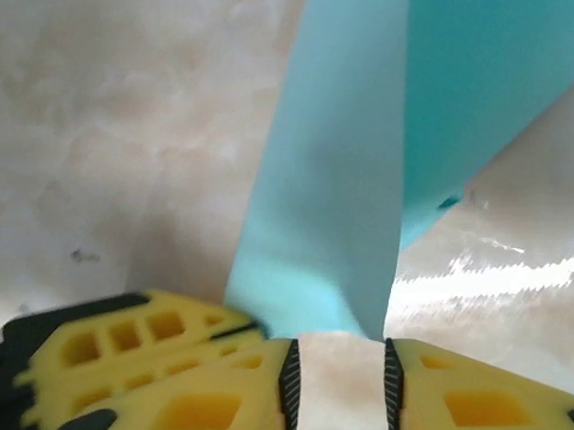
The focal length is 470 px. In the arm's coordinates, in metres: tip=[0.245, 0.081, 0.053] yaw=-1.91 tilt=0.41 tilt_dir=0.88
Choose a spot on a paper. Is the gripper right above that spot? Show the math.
Paper: at (460, 10)
Going straight down, the gripper lands at: (401, 262)
Error right in the image ≈ 0.012 m
Error up in the image ≈ 0.068 m
Image right, in the arm's axes = (cos(yaw), sin(yaw)) = (cos(-1.91), sin(-1.91)) = (-0.333, -0.943)
Image up, in the arm's axes = (-sin(yaw), cos(yaw)) = (0.943, -0.333)
Move = error right × image right + error up × image up = 0.012 × (-0.333, -0.943) + 0.068 × (0.943, -0.333) = (0.060, -0.034) m
Target = tip + move = (0.245, 0.081) + (0.060, -0.034) = (0.305, 0.047) m
Length of the move = √(0.060² + (-0.034)²) = 0.069 m
Lined up (within 0.02 m)? 0.069 ≥ 0.02, so no
